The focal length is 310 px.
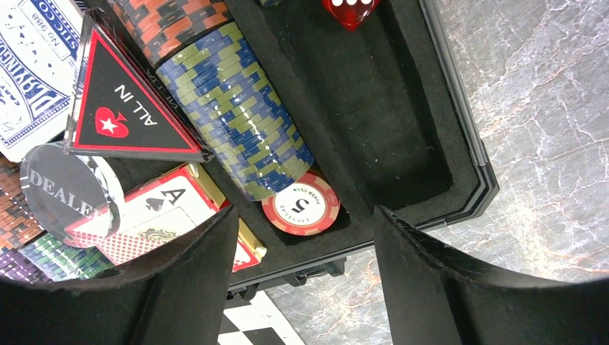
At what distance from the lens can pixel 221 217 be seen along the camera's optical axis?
0.122 m

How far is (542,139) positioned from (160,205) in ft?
0.709

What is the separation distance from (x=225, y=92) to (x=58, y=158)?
0.100m

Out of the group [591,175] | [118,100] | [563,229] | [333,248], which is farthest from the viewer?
[563,229]

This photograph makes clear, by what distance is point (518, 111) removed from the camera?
174 millimetres

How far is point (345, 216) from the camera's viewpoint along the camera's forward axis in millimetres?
161

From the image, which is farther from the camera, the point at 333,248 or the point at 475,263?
the point at 333,248

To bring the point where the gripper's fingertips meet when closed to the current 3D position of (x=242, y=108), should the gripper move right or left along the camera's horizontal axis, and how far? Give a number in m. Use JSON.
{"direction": "left", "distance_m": 0.024}

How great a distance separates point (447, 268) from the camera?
0.075 meters

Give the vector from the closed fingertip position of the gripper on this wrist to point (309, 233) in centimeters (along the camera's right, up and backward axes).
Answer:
(0.2, -1.3, -1.6)

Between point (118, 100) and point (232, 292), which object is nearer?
point (118, 100)

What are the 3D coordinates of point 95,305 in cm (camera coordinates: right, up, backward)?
(-3.3, -2.0, -4.7)

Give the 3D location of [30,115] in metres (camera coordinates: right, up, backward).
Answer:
(-0.131, 0.027, -0.145)

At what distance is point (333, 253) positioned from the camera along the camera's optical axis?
0.168m

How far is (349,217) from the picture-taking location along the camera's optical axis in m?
0.159

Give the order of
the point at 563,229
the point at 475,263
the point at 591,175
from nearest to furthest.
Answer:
1. the point at 475,263
2. the point at 591,175
3. the point at 563,229

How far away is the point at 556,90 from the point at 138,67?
205mm

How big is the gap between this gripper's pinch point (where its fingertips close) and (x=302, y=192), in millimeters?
10

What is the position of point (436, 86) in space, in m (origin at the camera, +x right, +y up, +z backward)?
(0.050, 0.034, -0.121)

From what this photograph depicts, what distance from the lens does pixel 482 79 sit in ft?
0.550

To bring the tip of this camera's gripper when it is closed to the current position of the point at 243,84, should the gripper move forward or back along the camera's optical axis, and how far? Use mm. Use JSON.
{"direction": "back", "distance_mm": 31}

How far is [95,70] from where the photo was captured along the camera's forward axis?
0.397 ft

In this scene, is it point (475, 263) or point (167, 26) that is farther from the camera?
point (167, 26)

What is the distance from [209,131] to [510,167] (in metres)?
0.179

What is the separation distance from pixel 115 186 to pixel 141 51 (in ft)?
0.239

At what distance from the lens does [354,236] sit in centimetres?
16.0

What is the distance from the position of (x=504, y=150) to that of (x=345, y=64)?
0.117 meters
